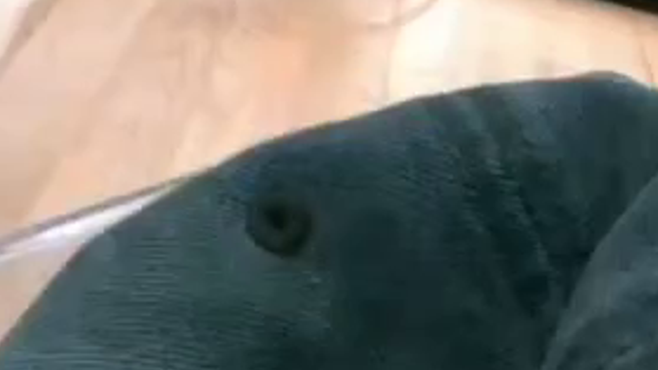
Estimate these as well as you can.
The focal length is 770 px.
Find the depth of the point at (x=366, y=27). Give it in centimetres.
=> 51.9 centimeters or so.
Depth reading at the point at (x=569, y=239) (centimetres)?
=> Around 11.9 centimeters.
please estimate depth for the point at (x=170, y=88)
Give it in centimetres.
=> I'd say 43.6 centimeters.
